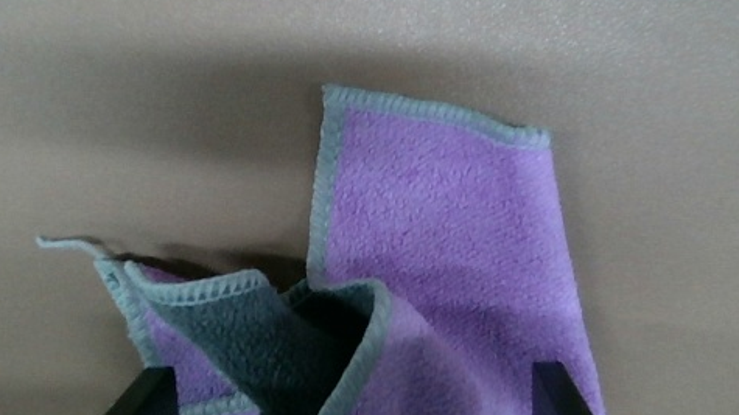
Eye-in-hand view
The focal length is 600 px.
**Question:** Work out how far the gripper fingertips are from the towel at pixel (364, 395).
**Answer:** 1.0 inches.

